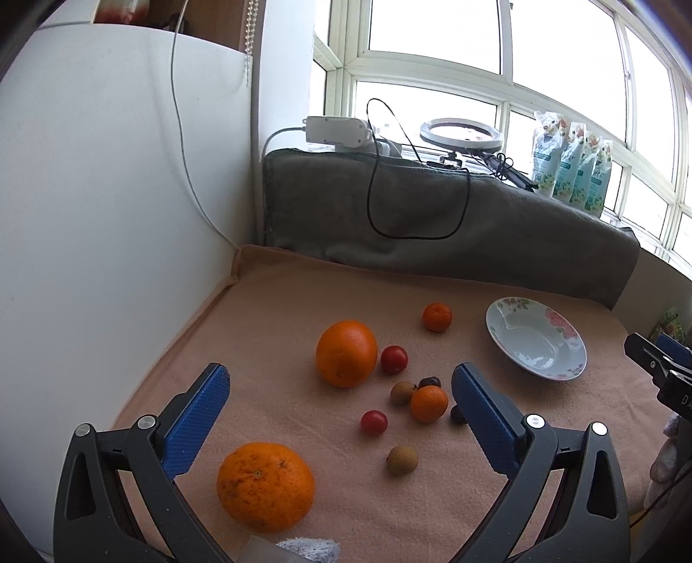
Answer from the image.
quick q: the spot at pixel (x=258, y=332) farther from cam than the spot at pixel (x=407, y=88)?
Nope
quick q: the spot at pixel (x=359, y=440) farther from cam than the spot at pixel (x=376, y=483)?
Yep
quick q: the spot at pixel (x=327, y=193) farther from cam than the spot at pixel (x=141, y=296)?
Yep
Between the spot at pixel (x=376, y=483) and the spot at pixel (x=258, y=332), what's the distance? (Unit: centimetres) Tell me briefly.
About 22.7cm apart.
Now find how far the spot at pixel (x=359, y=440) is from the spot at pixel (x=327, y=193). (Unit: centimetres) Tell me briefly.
About 35.4cm, straight-line.
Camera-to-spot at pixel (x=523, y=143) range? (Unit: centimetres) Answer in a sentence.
That's 87.2cm.
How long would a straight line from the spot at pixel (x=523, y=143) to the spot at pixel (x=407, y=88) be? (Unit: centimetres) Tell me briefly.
Somewhere around 58.6cm.
